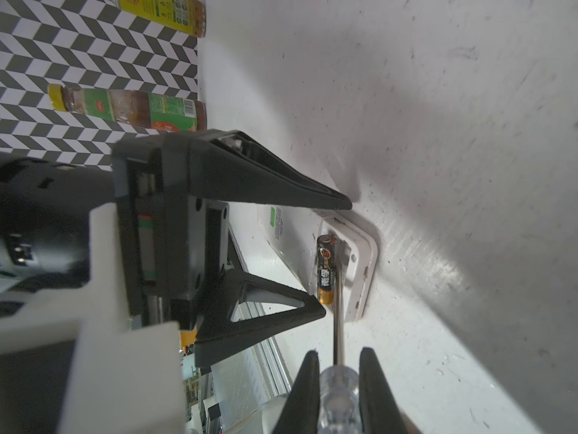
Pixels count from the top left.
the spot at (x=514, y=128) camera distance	6.8 centimeters
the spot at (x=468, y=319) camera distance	8.3 centimeters
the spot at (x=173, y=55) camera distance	57.0 centimeters
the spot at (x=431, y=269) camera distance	9.7 centimeters
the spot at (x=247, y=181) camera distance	11.1 centimeters
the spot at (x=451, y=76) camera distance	8.5 centimeters
